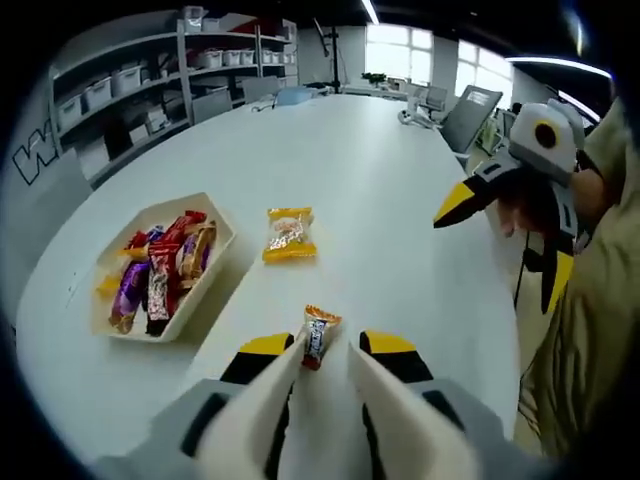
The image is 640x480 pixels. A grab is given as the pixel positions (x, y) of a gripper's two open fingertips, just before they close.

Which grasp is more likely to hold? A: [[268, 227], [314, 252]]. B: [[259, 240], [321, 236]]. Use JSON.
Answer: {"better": "B", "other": "too_narrow"}

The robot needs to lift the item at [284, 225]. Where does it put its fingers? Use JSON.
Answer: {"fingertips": [[258, 237], [322, 233]]}

